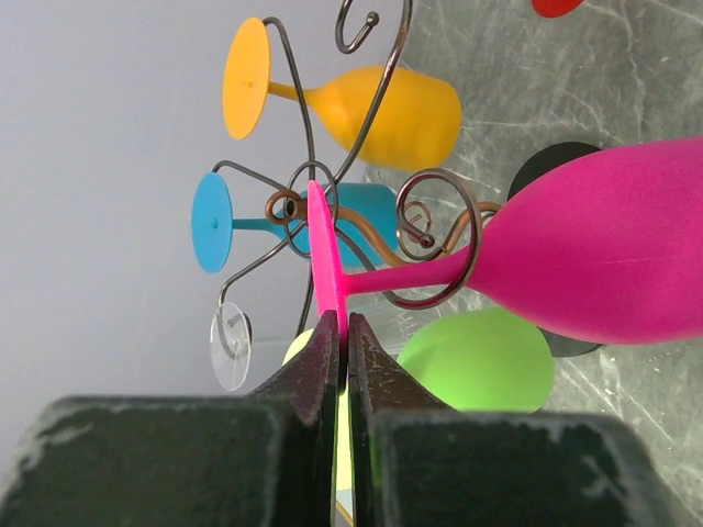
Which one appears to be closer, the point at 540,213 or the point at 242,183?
the point at 540,213

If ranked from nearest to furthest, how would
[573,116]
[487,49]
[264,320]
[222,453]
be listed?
1. [222,453]
2. [573,116]
3. [487,49]
4. [264,320]

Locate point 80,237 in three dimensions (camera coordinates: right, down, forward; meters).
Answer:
(-0.325, -0.034, 0.513)

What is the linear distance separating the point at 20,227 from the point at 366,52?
1.618 ft

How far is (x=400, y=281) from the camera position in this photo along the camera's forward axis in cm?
15.4

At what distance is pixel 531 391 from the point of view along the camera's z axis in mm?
272

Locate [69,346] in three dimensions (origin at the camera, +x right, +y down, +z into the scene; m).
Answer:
(-0.369, 0.105, 0.560)

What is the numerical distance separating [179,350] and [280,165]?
32.3 centimetres

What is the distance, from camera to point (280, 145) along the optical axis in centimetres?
60.8

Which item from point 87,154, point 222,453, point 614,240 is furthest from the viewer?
point 87,154

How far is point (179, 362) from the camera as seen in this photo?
67.1 cm

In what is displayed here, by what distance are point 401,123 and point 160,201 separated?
0.36 meters

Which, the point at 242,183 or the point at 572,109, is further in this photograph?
the point at 242,183

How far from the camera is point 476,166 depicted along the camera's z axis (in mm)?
540

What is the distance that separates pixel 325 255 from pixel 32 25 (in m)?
0.46

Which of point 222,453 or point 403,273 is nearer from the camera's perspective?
point 222,453

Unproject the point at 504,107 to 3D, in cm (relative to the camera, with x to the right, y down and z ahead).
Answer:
(18.4, -19.1, 51.1)

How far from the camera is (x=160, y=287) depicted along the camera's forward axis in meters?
0.60

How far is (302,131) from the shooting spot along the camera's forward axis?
61.5cm

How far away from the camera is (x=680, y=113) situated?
37.5 centimetres

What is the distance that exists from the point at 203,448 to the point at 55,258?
58.5cm

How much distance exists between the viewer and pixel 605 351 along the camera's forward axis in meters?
0.42

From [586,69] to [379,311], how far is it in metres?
0.41
